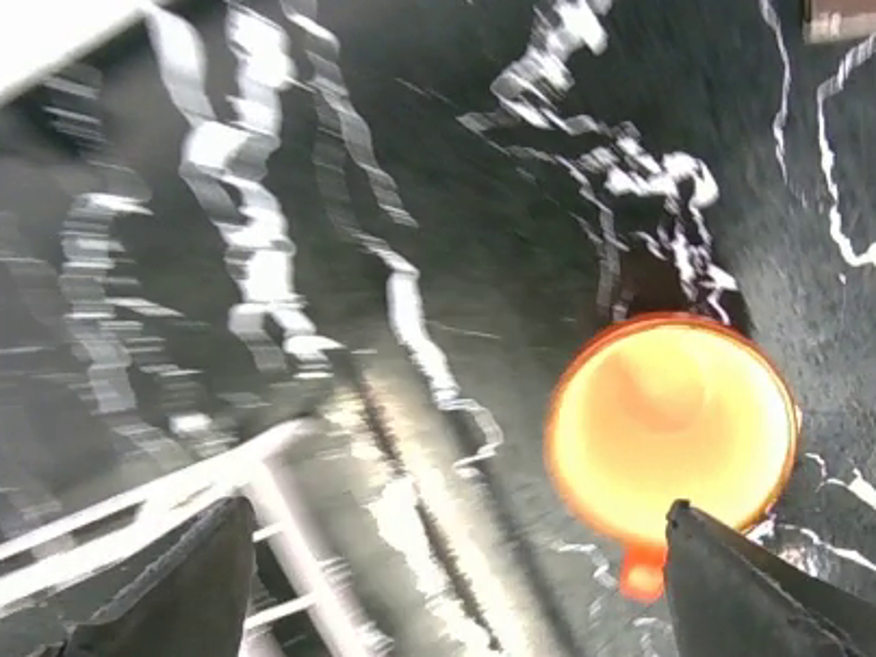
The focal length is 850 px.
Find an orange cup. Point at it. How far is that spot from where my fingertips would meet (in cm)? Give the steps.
Where the fingertips would meet: pixel (453, 527), depth: about 14.9 cm
Orange cup: pixel (668, 408), depth: about 22.4 cm
Forward = object depth - fingertip depth = 22.4 - 14.9 = 7.5 cm
Right of the fingertips: about 5.6 cm
Down from the fingertips: about -2.2 cm
Distance = sqrt(forward^2 + right^2 + down^2) = sqrt(7.5^2 + 5.6^2 + (-2.2)^2) = 9.6 cm
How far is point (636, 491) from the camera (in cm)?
23.1
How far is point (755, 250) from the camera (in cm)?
25.9
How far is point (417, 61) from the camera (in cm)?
25.9
